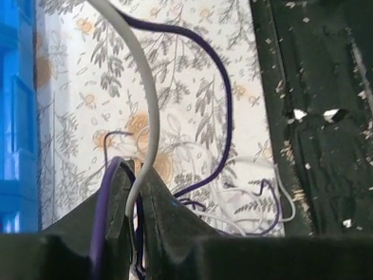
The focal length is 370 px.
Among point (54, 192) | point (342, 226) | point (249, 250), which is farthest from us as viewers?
point (54, 192)

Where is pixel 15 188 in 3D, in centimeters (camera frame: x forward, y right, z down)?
(28.2, -13.5, 3.9)

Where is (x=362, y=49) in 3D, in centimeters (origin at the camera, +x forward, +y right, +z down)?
(35.5, 15.8, -8.2)

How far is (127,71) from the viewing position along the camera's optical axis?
0.37 meters

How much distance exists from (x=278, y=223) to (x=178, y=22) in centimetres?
21.9

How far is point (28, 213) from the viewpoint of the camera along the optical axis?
0.29 metres

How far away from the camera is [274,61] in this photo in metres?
0.36

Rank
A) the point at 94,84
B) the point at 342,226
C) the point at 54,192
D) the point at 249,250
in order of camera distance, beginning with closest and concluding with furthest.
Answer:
the point at 249,250 < the point at 342,226 < the point at 54,192 < the point at 94,84

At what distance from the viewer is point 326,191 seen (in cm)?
32.0

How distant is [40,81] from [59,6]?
98mm

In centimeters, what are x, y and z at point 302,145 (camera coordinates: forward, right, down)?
(33.6, 9.9, 0.5)

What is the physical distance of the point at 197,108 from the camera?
13.85 inches

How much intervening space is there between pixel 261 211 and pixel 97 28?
0.25m

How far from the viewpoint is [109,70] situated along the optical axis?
37.5 cm

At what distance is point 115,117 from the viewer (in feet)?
1.17

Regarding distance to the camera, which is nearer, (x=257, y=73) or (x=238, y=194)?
(x=238, y=194)

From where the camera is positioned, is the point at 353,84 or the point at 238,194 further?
the point at 353,84

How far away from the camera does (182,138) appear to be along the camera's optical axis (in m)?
0.34

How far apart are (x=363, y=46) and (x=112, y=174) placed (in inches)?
12.31

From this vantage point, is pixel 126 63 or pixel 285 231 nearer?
pixel 285 231

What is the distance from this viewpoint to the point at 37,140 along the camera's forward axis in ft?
1.18

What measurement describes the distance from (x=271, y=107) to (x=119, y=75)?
15.2cm

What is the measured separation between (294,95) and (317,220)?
11.2cm
